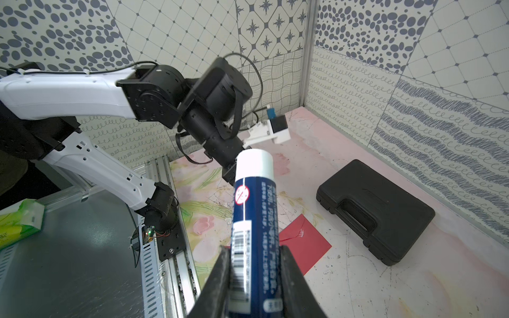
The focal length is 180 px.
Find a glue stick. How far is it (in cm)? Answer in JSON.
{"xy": [255, 299], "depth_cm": 6.6}
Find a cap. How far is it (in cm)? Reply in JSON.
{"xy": [255, 164], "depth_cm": 10.1}
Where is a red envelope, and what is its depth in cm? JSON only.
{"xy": [308, 245], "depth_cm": 48.0}
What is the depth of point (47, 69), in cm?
45.9
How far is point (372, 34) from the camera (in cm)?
56.5
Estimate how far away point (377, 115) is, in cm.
64.2
